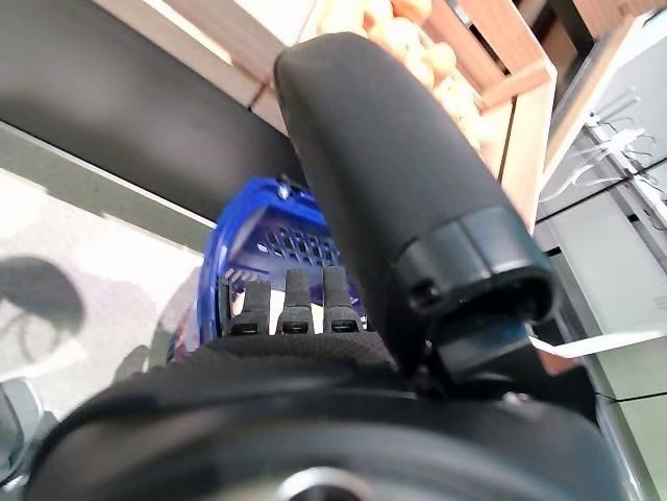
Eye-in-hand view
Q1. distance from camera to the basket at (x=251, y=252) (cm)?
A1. Approximately 44.8cm

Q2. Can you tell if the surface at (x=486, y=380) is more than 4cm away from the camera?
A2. Yep

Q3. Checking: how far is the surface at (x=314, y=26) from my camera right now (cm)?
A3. Approximately 28.4cm

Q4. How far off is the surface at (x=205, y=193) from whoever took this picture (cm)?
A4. Approximately 57.2cm

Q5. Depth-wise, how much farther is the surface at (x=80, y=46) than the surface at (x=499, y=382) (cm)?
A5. Approximately 29.2cm

